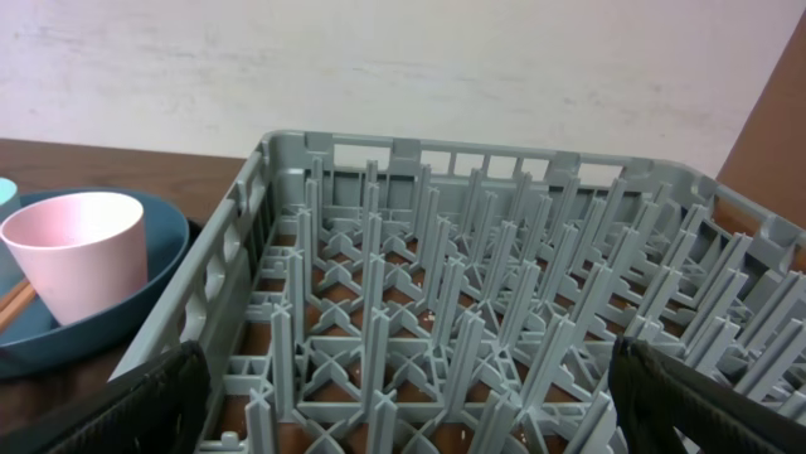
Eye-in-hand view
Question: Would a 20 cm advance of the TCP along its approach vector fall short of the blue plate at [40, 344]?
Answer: No.

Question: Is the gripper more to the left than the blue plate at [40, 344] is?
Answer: No.

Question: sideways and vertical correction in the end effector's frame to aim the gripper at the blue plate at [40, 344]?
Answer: Left 21.7 cm; down 9.6 cm.

